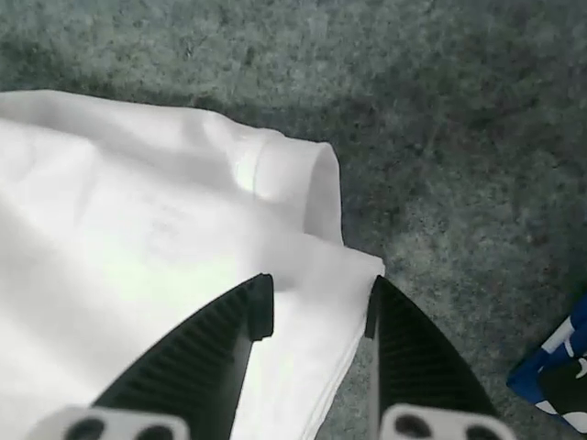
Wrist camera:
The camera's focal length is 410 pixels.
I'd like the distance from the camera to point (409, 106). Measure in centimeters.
15.5 cm.
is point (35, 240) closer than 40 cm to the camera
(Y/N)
Y.
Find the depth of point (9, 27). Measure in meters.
0.153 m.
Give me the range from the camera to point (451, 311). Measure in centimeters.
17.4 cm.
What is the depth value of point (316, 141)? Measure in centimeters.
15.9 cm.
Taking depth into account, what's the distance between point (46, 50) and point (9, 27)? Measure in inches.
0.6 in.
